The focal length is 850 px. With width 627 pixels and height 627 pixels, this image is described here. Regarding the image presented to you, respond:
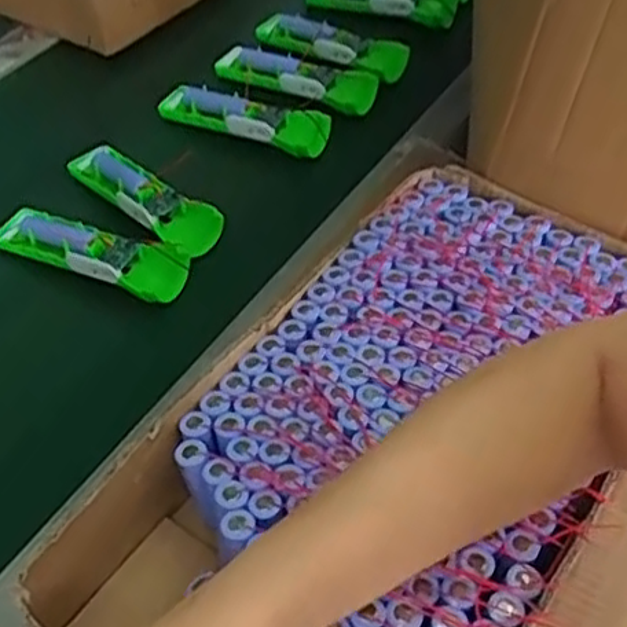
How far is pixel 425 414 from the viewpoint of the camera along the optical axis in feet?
1.221

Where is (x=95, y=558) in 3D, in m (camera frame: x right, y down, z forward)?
(-0.114, 0.128, 0.438)

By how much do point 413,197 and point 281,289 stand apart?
0.379 ft

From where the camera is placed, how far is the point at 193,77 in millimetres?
781

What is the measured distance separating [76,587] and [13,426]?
12.55 inches

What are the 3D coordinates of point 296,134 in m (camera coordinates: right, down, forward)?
(-0.015, -0.151, 0.719)

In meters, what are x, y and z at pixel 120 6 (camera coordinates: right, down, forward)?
(-0.179, -0.284, 0.790)

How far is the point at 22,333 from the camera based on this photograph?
69.1cm

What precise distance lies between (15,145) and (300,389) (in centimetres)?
39.3

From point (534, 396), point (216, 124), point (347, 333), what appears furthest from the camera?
point (216, 124)

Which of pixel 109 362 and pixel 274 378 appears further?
pixel 109 362

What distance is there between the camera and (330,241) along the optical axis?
0.622 m

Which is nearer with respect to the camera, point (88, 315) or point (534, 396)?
point (534, 396)

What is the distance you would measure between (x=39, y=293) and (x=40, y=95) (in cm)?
21.8

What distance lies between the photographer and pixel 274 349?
0.518 meters

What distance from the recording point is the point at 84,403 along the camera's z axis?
70.4 centimetres

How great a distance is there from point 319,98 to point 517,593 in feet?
1.602

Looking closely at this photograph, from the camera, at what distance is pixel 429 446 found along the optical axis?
1.173 ft

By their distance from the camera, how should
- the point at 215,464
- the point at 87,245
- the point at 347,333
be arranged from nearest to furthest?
the point at 215,464, the point at 347,333, the point at 87,245

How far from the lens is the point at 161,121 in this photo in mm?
766

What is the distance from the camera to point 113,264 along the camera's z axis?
0.635 meters

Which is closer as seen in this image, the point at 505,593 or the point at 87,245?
the point at 505,593

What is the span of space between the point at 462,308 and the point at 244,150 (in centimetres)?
29.5
